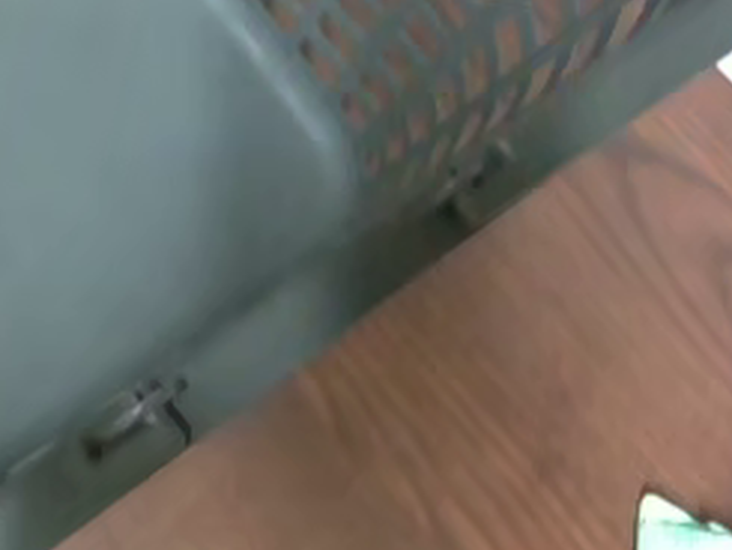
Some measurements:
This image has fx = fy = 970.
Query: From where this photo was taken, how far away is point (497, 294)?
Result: The depth is 57.4 centimetres.
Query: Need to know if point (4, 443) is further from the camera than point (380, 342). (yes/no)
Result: No.
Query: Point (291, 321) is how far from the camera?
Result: It's about 23.2 centimetres away.
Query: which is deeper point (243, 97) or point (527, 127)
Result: Point (243, 97) is further.
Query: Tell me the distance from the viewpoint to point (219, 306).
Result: Around 47.6 centimetres.
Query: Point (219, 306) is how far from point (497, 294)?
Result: It comes to 17.3 centimetres.
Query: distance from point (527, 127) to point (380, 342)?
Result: About 28.4 centimetres, straight-line.
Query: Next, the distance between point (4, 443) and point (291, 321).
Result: 24.8 centimetres
